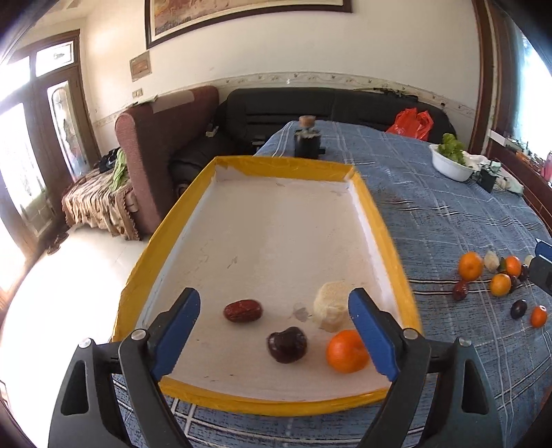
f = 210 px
| camera-nearest of the spot at pixel <145, 324> and the spot at pixel <177, 287> | The spot at pixel <145, 324>. |
| lens-to-spot at pixel <110, 313> distance | 93.7 cm. |
| viewer distance to the spot at pixel <111, 262> | 123.4 cm. |
| the spot at pixel <306, 113> vs the spot at pixel <371, 394> closest | The spot at pixel <371, 394>. |
| distance camera to the spot at pixel <218, 79> | 149.4 cm. |
